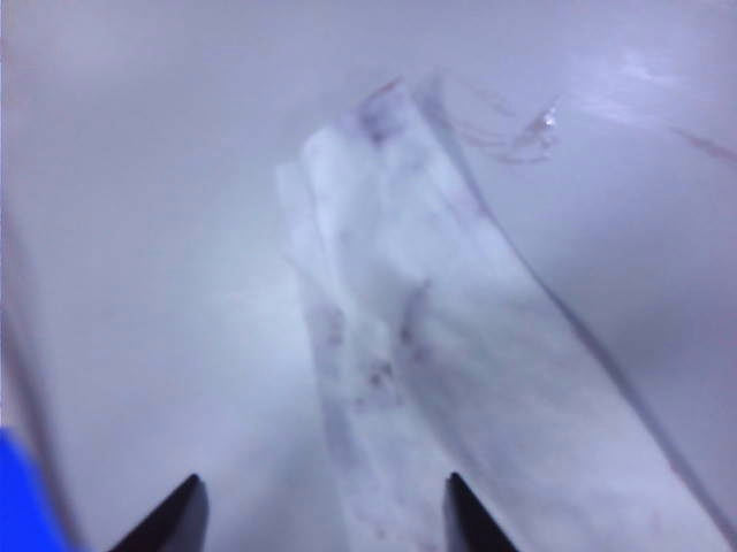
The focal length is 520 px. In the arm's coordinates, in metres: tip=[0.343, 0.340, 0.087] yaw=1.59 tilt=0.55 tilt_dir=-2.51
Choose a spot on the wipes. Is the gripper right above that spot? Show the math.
Wipes: pixel (427, 346)
Where the gripper would land: (419, 379)
Error right in the picture ≈ 0.002 m
Error up in the picture ≈ 0.010 m
Picture right, in the arm's axes = (cos(yaw), sin(yaw)) = (cos(1.59), sin(1.59)) = (-0.019, 1.000)
Picture up, in the arm's axes = (-sin(yaw), cos(yaw)) = (-1.000, -0.019)
Move = error right * picture right + error up * picture up = 0.002 * (-0.019, 1.000) + 0.010 * (-1.000, -0.019) = (-0.010, 0.002) m
New position = tip + move = (0.343, 0.340) + (-0.010, 0.002) = (0.333, 0.342) m
Distance to move = sqrt((-0.010)^2 + 0.002^2) = 0.010 m
Lined up (within 0.02 m)? 0.010 < 0.02, so yes
